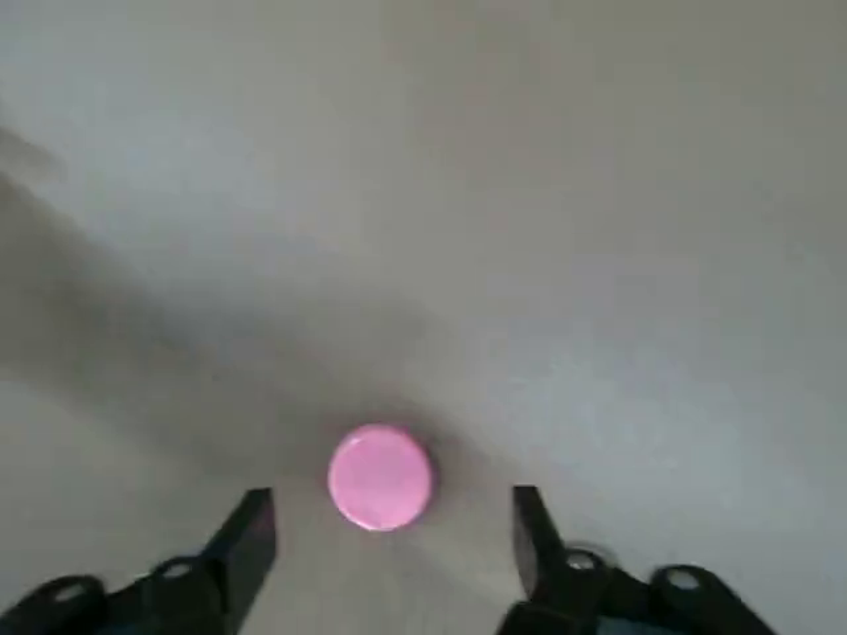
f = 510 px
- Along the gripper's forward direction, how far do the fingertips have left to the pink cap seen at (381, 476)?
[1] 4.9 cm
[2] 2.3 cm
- [1] 4.9 cm
